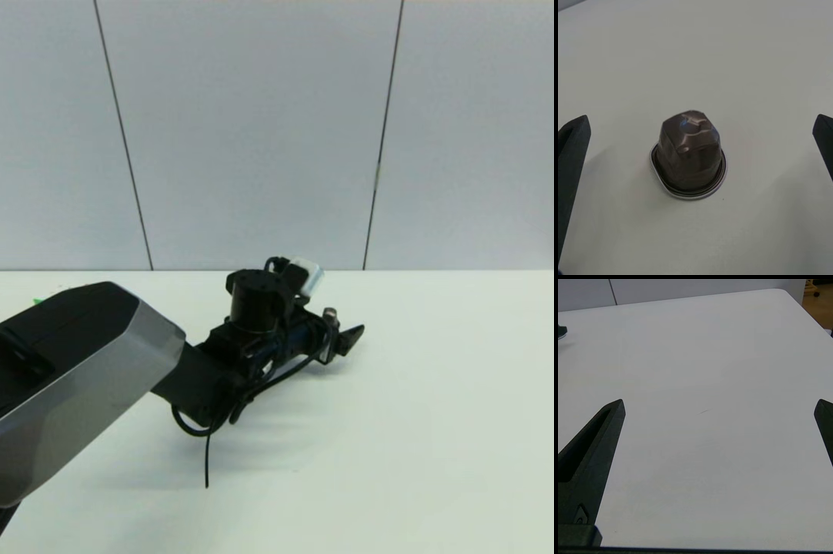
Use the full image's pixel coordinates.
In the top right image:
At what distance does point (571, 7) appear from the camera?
231 mm

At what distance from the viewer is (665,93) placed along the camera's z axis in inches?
7.07

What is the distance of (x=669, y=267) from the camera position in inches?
4.86

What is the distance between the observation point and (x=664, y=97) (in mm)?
178

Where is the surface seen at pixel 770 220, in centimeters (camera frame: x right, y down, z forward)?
(3.4, 3.8, 13.6)

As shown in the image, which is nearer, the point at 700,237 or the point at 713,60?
the point at 700,237

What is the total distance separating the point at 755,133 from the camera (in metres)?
0.163

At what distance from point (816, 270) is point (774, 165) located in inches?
1.98

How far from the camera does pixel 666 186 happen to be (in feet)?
0.459

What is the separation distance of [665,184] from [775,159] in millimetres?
58

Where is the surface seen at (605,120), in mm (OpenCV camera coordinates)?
(-52, -10, 167)

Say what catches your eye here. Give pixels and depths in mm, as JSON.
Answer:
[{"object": "coffee capsule", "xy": [688, 154], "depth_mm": 115}, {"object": "white tabletop", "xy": [752, 60], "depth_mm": 198}]

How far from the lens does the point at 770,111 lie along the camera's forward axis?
0.565 feet

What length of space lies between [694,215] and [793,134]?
0.231 feet

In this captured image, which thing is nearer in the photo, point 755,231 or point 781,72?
point 755,231

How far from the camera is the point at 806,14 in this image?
0.760 ft

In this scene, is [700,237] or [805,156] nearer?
[700,237]

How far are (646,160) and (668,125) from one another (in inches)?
1.54
